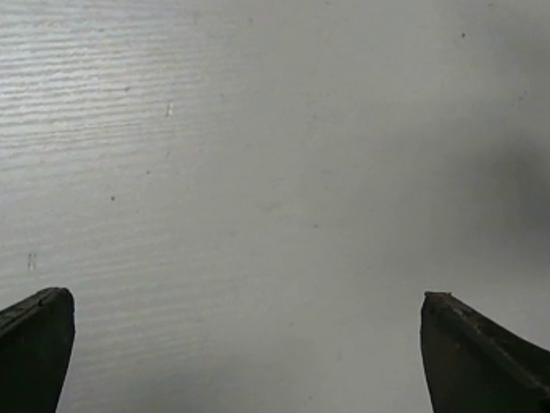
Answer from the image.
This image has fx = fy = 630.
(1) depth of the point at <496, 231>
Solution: 33.5 cm
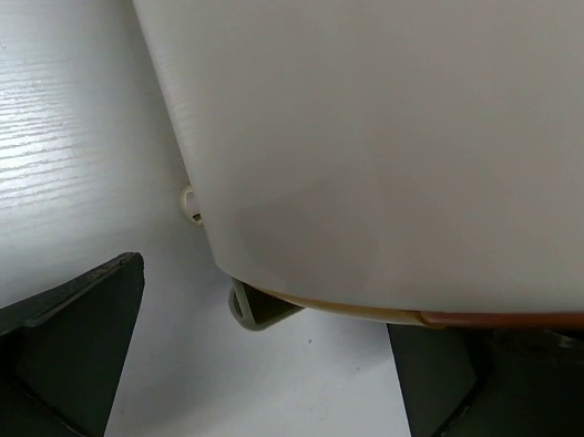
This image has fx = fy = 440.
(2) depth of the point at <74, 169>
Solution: 20.7 cm
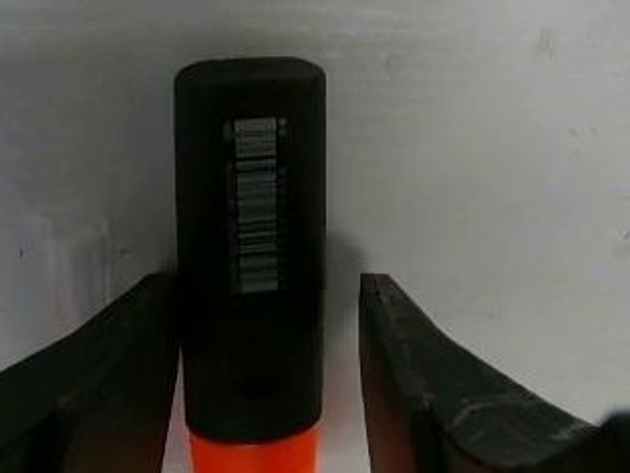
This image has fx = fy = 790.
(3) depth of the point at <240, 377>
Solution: 14.4 cm
